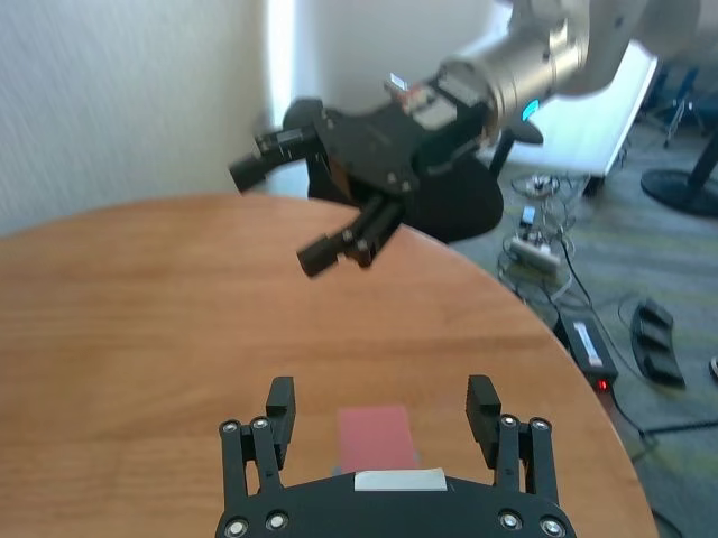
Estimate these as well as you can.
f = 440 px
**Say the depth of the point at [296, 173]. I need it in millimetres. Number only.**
1458

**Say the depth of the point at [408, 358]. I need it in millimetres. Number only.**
331

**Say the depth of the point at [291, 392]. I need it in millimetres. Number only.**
158

